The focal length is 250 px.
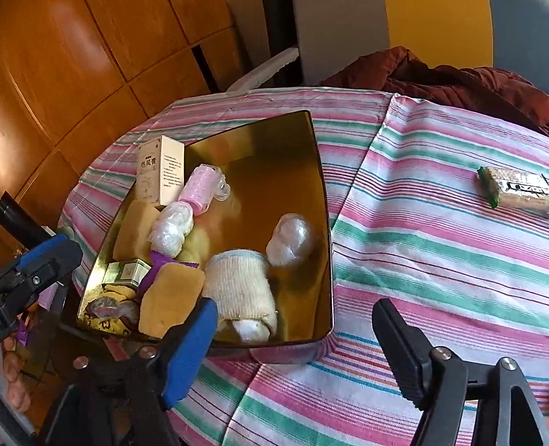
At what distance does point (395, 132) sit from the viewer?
0.32 m

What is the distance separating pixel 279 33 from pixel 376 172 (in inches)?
40.04

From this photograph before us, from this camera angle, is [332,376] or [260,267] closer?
[332,376]

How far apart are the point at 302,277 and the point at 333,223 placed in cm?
6.3

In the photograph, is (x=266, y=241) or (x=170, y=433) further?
(x=266, y=241)

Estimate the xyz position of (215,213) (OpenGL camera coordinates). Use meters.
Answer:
(-0.073, 0.011, -0.308)

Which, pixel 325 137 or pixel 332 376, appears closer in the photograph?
pixel 332 376

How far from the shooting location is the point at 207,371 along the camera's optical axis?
0.18 meters

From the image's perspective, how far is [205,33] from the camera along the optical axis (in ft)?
3.24

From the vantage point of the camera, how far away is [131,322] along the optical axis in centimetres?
22.0

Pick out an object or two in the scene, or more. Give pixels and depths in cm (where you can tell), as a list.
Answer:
- tall box (160, 168): 29.9 cm
- striped table (439, 257): 18.2 cm
- gold tray (317, 176)
- snack bar (517, 189)
- sponge (169, 298): 15.7 cm

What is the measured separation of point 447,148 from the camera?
10.16 inches

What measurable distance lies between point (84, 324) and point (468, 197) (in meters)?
0.42

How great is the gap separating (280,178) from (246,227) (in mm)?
79

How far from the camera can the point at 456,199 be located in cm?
21.0

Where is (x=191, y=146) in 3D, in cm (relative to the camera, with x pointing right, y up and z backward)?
(-12.6, 11.5, -35.3)

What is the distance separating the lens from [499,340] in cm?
12.0

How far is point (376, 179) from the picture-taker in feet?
0.88
